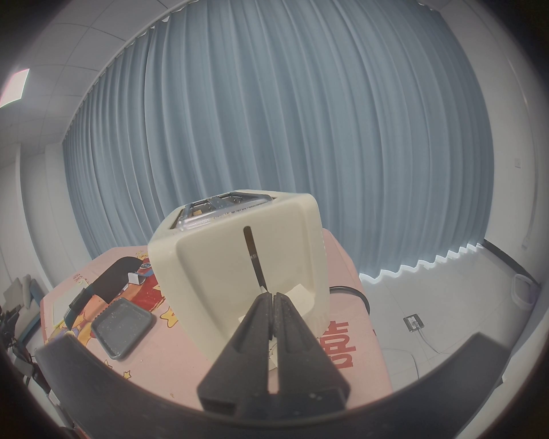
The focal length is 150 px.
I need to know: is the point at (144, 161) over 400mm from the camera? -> Yes.
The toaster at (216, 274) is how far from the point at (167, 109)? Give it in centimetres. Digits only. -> 128.6
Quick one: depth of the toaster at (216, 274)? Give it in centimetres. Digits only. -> 7.2
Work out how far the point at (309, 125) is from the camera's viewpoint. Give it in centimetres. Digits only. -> 75.9
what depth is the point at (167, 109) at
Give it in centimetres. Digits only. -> 75.3
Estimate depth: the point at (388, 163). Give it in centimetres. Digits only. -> 72.3
